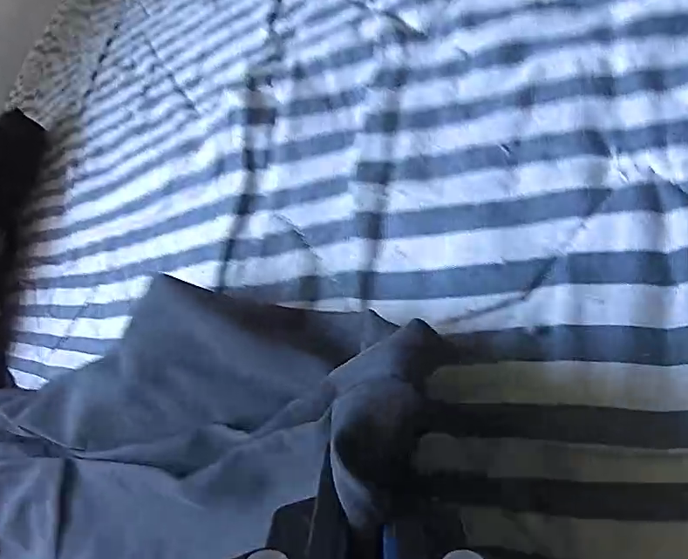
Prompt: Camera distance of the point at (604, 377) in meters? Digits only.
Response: 0.123

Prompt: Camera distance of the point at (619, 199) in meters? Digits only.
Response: 0.136

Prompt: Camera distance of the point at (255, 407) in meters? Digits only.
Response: 0.179

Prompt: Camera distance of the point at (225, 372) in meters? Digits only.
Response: 0.190

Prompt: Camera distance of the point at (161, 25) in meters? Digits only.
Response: 0.370

